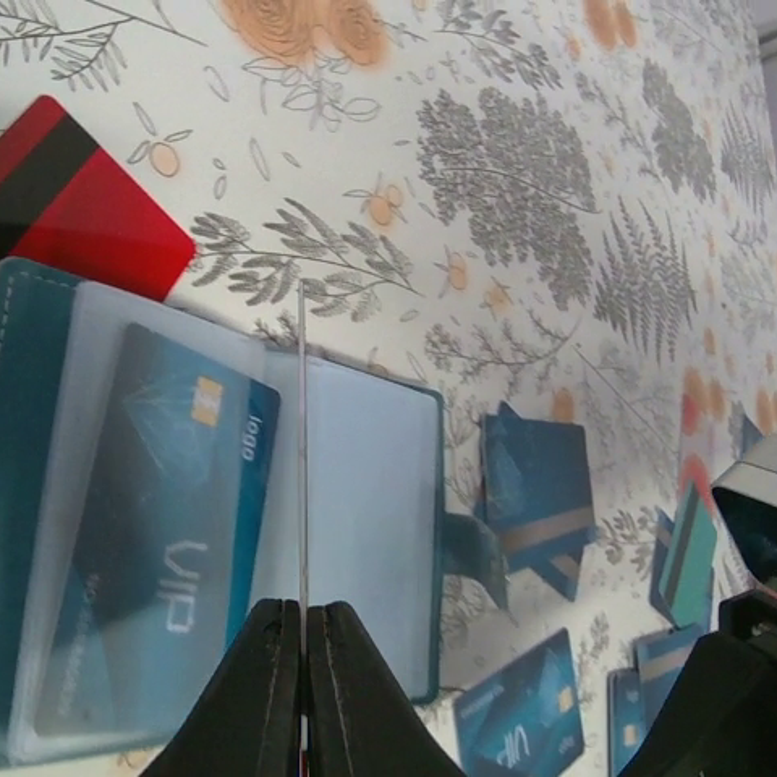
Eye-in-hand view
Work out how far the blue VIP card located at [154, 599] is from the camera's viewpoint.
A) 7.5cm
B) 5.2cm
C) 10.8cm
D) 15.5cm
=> D)
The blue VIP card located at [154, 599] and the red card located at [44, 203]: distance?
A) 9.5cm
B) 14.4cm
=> A)
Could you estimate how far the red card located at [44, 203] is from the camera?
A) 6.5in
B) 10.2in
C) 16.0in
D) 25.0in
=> A)
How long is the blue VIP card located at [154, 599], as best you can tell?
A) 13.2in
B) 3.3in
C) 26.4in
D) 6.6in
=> B)
